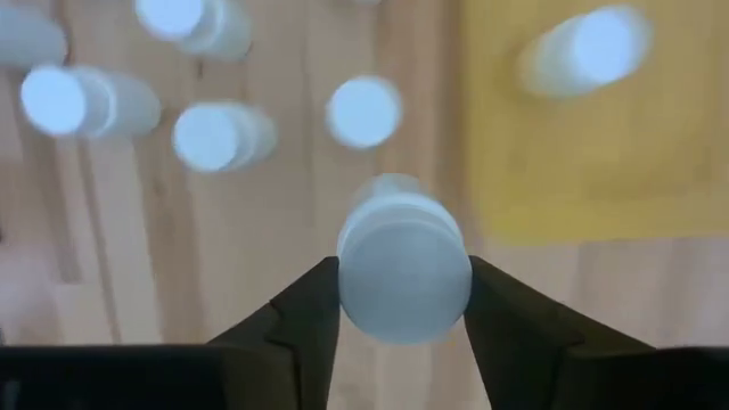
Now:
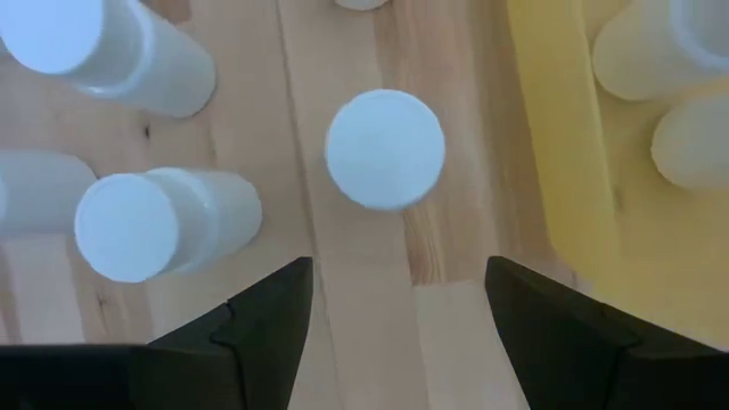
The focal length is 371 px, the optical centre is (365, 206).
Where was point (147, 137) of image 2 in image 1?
[200, 75]
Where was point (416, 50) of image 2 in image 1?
[398, 40]
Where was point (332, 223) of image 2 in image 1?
[325, 154]
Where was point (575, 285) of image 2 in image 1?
[480, 214]
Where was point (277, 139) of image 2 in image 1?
[293, 90]
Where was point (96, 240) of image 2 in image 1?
[188, 144]
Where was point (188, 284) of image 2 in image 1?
[221, 183]
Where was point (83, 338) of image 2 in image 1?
[143, 213]
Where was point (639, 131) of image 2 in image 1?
[537, 118]
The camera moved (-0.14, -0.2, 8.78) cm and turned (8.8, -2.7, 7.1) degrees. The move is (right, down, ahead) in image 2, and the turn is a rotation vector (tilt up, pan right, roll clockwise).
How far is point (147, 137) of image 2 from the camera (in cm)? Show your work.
In image 1: (200, 75)
Lens distortion: small
Without the rotation = (200, 75) rotated by (-8.8, 2.7, -7.1) degrees = (215, 157)
Parallax in x = 215 - 147 = 68 px
Pixels from centre = 215 - 365 = -150 px
Depth = (focal length * move right - pixels from centre * move ahead) / parallax = (371 * (-0.14) - (-150) * 8.78) / 68 = (-51.94 - (-1317)) / 68 = 1265.06 / 68 = 18.6 cm
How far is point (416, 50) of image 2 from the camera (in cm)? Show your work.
In image 1: (398, 40)
Lens distortion: small
Without the rotation = (398, 40) rotated by (-8.8, 2.7, -7.1) degrees = (397, 100)
Parallax in y = 100 - 50 = 50 px
Pixels from centre = 100 - 206 = -106 px
Depth = (focal length * move down - pixels from centre * move ahead) / parallax = (371 * (-0.2) - (-106) * 8.78) / 50 = (-74.2 - (-930.68)) / 50 = 856.48 / 50 = 17.1 cm
